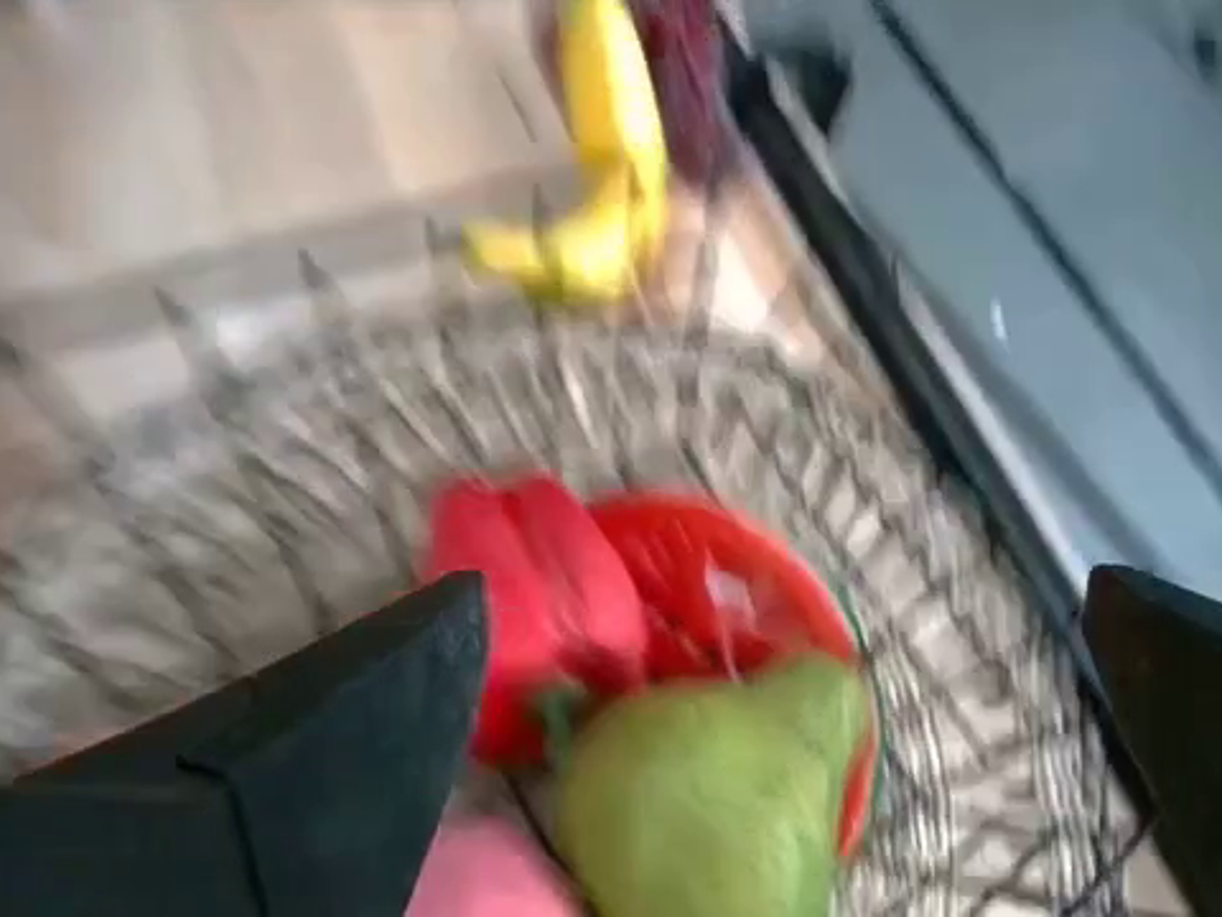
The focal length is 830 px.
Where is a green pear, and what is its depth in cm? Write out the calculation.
Location: (709, 765)
Opposite edges: (561, 784), (843, 784)
Apparent span = 843 - 561 = 282 px
Physical span ≈ 7.2 cm
Distance from the camera = focal length · physical span / apparent span = 830 · 7.2 / 282 = 21.2 cm
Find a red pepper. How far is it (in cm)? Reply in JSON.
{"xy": [515, 533], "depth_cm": 22.9}
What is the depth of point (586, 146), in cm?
36.9
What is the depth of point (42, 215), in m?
0.31
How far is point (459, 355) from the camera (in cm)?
32.4
